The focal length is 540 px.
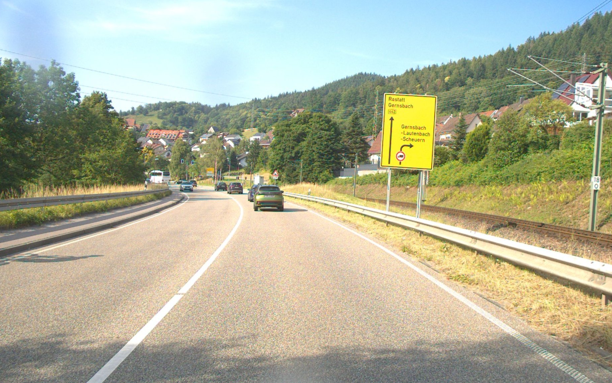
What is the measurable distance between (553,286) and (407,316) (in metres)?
2.14

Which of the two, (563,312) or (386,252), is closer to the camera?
(563,312)

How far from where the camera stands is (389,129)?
807 inches

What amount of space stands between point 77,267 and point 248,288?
152 inches

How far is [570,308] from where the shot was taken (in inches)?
244

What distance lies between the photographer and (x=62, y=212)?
19.9 m

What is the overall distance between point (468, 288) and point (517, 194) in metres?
40.5

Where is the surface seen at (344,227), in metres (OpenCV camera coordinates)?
(1.45, 1.28, 20.04)

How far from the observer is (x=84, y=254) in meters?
11.9

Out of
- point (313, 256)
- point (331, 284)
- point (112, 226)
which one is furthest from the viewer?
point (112, 226)

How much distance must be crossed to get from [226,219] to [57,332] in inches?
722

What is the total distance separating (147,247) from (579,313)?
33.3 feet

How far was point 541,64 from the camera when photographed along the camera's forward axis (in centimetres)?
2501

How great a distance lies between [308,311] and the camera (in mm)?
6713

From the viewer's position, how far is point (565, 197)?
114 ft

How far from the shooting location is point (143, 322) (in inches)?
241

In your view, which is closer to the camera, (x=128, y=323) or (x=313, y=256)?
(x=128, y=323)

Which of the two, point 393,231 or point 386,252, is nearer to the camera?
point 386,252

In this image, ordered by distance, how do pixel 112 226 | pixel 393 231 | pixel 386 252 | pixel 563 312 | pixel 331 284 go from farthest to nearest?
1. pixel 112 226
2. pixel 393 231
3. pixel 386 252
4. pixel 331 284
5. pixel 563 312

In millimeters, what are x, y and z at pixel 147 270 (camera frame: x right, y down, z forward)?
(-2930, 1381, 9994)

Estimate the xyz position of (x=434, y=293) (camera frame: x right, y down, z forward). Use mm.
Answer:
(1868, 1418, 7830)

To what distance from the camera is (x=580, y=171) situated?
120 feet

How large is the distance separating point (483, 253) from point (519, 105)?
4520 cm
